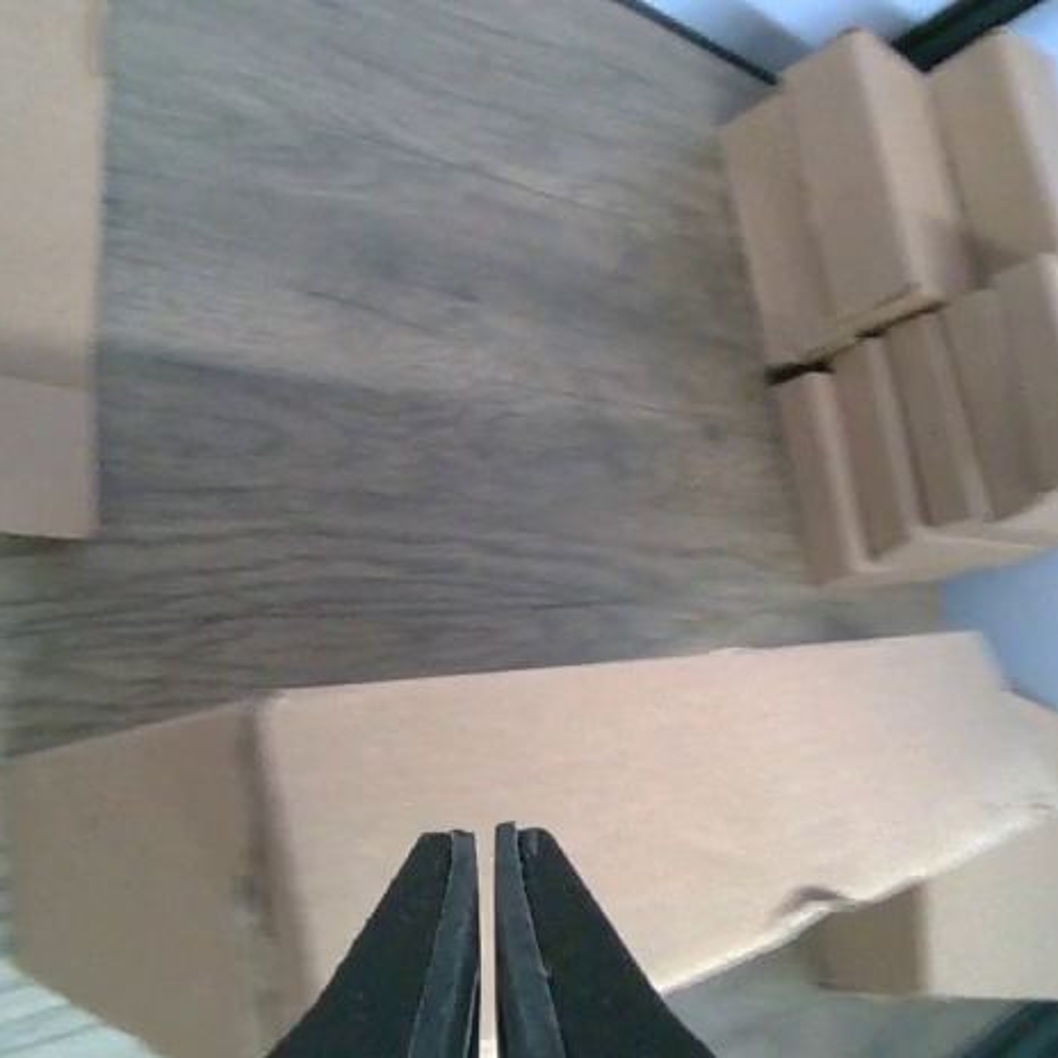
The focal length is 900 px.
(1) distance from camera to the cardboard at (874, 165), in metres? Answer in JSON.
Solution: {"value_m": 0.547}
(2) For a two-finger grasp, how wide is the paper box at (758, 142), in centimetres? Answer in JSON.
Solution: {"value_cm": 4.5}
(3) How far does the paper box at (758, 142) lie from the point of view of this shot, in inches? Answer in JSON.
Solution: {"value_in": 23.9}
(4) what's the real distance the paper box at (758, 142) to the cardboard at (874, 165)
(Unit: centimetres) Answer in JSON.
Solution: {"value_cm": 9.0}
